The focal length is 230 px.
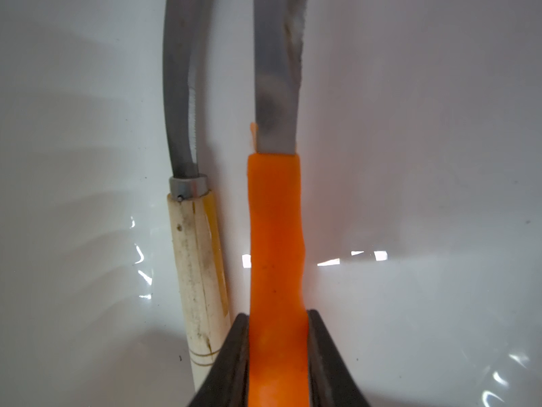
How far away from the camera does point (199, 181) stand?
0.105m

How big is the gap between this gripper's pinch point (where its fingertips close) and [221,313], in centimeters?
4.2

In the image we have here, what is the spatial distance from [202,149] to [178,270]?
0.056m

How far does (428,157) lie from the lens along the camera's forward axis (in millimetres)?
87

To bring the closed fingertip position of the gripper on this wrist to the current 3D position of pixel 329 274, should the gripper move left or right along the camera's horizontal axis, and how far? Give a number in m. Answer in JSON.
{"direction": "right", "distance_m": 0.026}

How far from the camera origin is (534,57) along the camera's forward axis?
0.070 meters

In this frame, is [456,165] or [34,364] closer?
[456,165]

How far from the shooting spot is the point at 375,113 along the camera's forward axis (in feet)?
0.286

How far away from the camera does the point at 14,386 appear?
10.4cm

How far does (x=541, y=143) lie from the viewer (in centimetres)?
7.6

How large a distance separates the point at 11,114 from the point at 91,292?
8.3cm

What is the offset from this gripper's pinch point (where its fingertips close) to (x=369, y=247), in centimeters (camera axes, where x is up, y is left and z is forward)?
(2.9, -4.2, 0.9)

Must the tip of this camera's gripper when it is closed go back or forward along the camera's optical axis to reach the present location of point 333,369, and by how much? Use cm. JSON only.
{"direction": "back", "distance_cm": 3.0}

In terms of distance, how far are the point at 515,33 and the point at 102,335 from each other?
0.221 meters

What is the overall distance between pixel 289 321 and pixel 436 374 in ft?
0.329

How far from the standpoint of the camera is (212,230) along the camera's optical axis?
0.113 metres

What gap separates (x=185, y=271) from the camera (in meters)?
0.112

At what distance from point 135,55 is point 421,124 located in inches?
4.86

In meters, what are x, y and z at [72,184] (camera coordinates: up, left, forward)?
(0.008, 0.087, 0.103)

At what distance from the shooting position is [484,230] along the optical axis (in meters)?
0.090

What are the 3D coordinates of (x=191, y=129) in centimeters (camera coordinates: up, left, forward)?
(3.1, 3.6, 10.3)

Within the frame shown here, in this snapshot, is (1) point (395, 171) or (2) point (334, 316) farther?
(2) point (334, 316)

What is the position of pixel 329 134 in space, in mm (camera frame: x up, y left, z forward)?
(27, -24, 94)

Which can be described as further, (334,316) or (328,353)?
(334,316)

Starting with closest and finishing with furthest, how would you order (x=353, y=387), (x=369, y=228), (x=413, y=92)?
(x=353, y=387) → (x=413, y=92) → (x=369, y=228)

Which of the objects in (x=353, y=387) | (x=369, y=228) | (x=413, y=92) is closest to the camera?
(x=353, y=387)

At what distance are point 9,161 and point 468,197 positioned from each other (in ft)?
0.570
